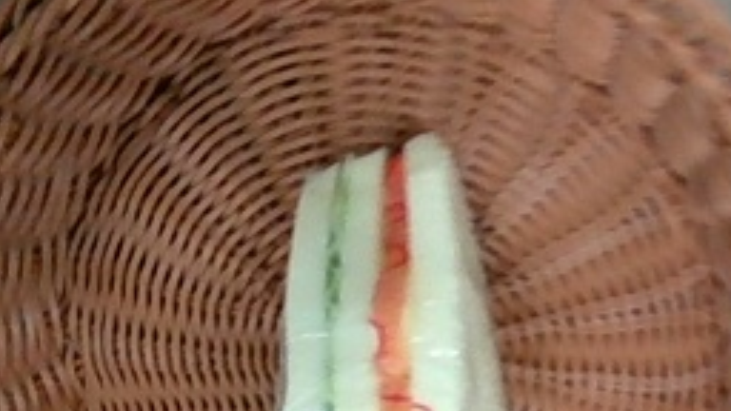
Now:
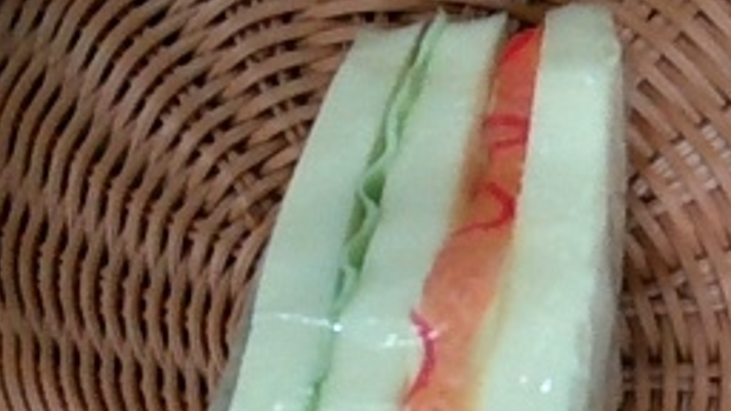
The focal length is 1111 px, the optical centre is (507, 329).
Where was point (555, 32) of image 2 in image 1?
[411, 153]
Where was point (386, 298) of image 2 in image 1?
[354, 314]
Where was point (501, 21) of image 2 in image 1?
[383, 151]
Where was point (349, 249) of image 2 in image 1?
[329, 294]
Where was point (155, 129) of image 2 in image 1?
[198, 255]
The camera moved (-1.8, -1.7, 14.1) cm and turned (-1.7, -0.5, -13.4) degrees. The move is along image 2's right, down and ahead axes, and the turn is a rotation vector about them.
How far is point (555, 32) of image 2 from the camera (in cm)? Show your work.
Match in image 1: (411, 153)
Lens distortion: small
With the camera's turn undone = (411, 153) rotated by (1.7, 0.5, 13.4) degrees = (468, 103)
Disparity in x = 468 - 555 = -87 px
Pixels from centre = 468 - 507 = -39 px
Depth = (focal length * move right - pixels from centre * move ahead) / disparity = (1111 * (-1.8) - (-39) * 14.1) / (-87) = (-1999.8 - (-549.9)) / (-87) = -1449.9 / (-87) = 16.7 cm
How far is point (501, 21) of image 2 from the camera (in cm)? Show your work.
Match in image 1: (383, 151)
Lens distortion: small
With the camera's turn undone = (383, 151) rotated by (1.7, 0.5, 13.4) degrees = (441, 95)
Disparity in y = 95 - 21 = 74 px
Pixels from centre = 95 - 329 = -234 px
Depth = (focal length * move down - pixels from centre * move ahead) / disparity = (1111 * (-1.7) - (-234) * 14.1) / 74 = (-1888.7 - (-3299.4)) / 74 = 1410.7 / 74 = 19.1 cm
